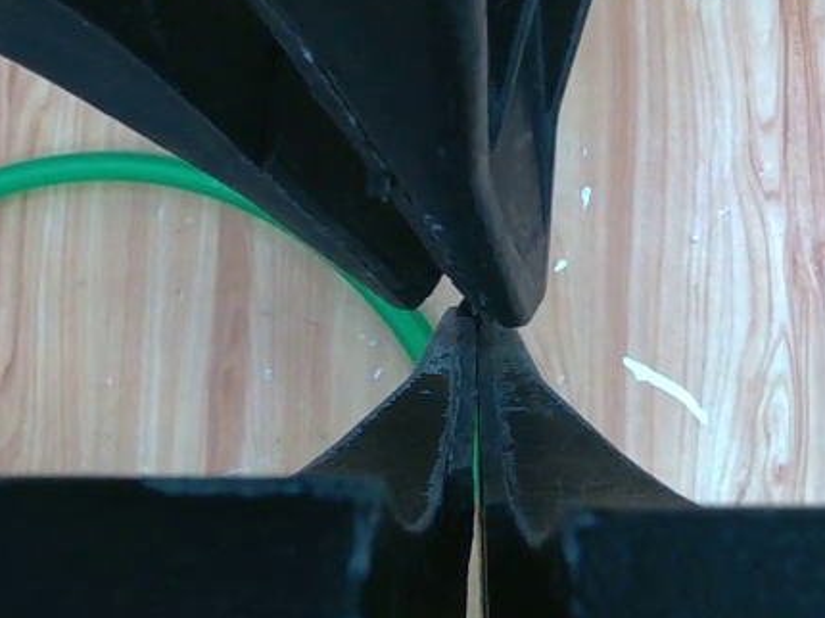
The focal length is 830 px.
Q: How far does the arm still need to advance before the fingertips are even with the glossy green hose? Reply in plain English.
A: The glossy green hose: 0.132m.
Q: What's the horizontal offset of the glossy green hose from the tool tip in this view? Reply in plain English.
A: Roughly 0.152m left.
